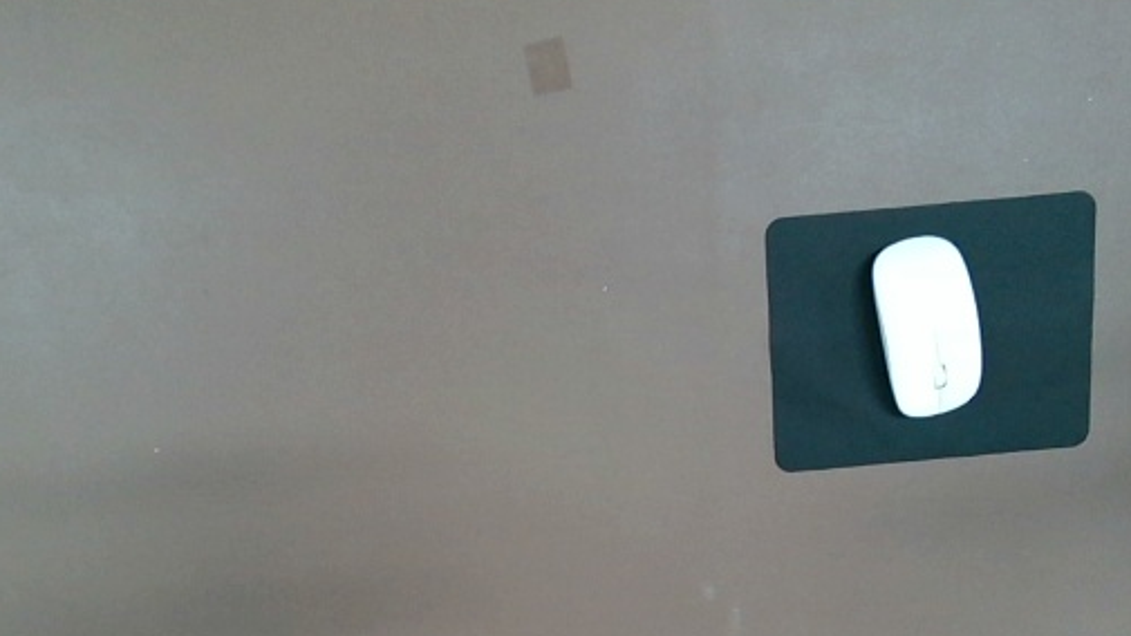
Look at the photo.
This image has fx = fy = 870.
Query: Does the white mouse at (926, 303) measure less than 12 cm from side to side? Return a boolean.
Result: True
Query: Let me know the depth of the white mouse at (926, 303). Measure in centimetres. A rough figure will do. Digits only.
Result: 53
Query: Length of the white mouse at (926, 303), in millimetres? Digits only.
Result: 110
